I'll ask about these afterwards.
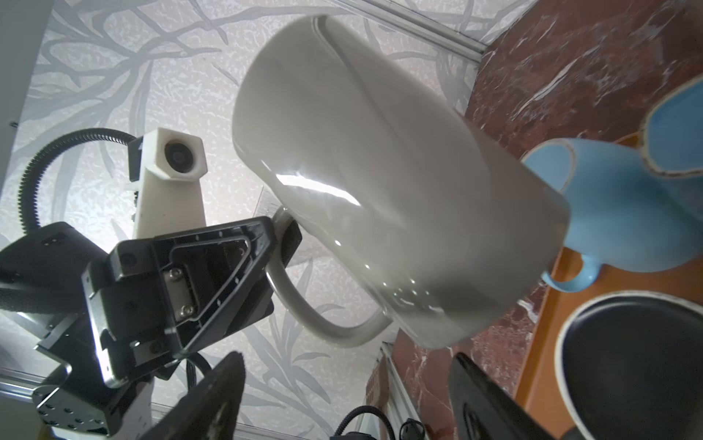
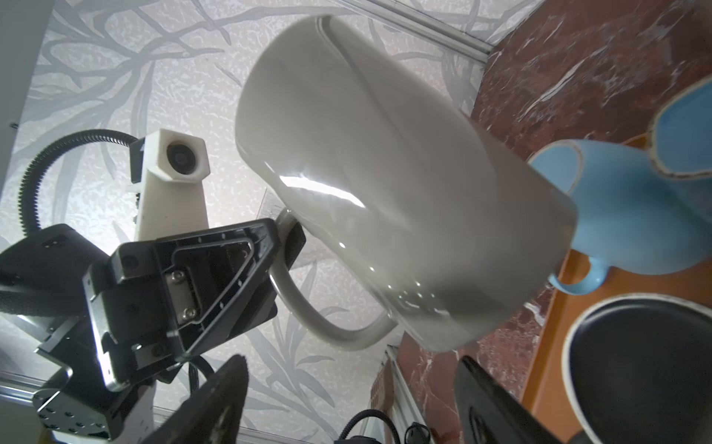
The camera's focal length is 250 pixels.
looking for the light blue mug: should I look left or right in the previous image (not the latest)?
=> Right
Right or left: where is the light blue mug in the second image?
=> Right
